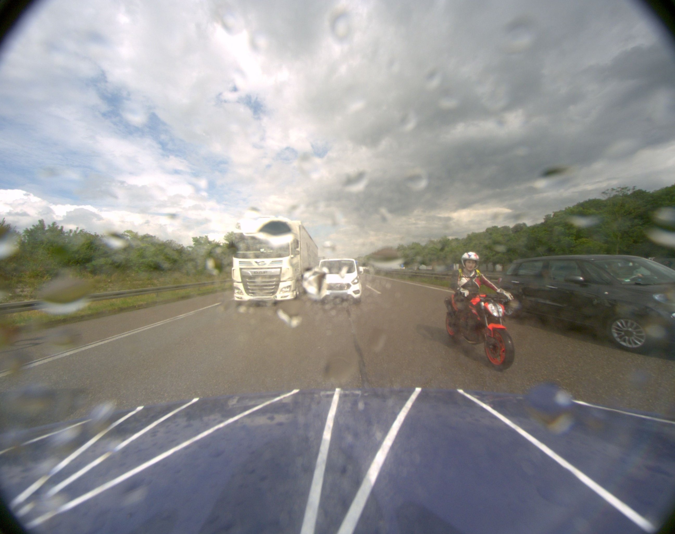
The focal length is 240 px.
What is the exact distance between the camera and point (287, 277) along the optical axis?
9629 millimetres

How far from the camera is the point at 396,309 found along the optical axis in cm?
892

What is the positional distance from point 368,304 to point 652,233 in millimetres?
67041

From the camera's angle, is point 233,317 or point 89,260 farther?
point 89,260

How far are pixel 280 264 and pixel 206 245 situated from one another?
31.0 m

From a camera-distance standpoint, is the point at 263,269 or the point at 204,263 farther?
the point at 204,263

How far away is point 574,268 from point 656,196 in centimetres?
7271

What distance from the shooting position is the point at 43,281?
1386 cm

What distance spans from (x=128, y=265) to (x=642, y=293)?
28.7 m

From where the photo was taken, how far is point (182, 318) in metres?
8.63

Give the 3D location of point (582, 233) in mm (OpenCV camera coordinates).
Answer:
(37832, -5630, 36864)

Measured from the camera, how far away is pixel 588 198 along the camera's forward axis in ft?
241

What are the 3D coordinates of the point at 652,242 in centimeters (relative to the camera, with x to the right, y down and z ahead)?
(6532, -568, 4930)

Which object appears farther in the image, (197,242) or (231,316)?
(197,242)

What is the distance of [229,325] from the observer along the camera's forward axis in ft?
23.8

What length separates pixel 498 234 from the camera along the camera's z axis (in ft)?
187

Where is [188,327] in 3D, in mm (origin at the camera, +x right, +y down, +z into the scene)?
(-4622, 1759, 7274)

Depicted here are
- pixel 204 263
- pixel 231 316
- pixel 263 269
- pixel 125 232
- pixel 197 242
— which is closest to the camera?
pixel 231 316

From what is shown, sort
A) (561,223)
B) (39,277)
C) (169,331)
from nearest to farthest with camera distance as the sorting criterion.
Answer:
(169,331) < (39,277) < (561,223)

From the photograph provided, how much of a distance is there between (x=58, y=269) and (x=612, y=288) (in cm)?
2493

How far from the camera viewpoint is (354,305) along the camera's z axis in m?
10.2

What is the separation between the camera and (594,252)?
108 ft

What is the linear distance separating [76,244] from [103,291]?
4308 mm
